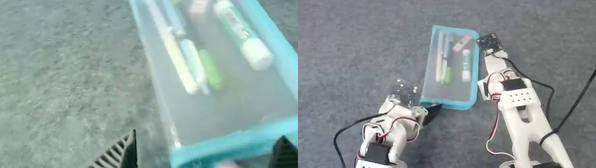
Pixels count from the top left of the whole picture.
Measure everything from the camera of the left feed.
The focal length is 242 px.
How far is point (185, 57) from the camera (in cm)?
22.0
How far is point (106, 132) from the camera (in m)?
0.199
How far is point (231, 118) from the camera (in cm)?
18.8
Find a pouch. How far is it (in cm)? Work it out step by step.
Position in the image: (234, 107)
Edge pixels: (154, 89), (296, 52)
Apparent span = √((296 − 154)² + (89 − 52)²) = 147 px
Physical span ≈ 11.7 cm
Distance = focal length × physical span ÷ apparent span = 242 × 11.7 ÷ 147 = 19.3 cm
